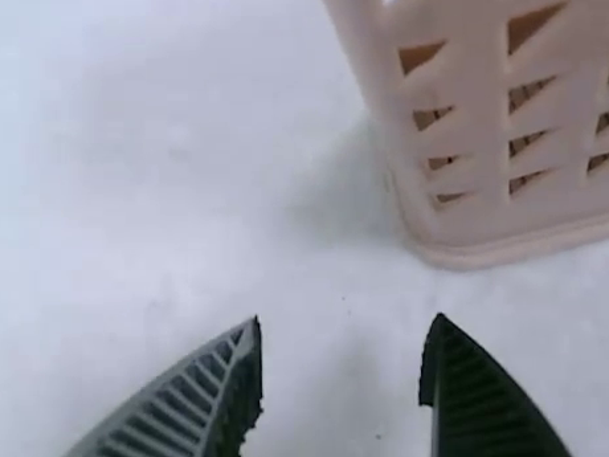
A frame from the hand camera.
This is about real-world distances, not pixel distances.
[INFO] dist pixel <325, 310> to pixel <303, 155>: 49 mm
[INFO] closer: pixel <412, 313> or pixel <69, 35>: pixel <412, 313>
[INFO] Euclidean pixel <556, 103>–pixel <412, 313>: 65 mm
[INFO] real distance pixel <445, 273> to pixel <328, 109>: 64 mm
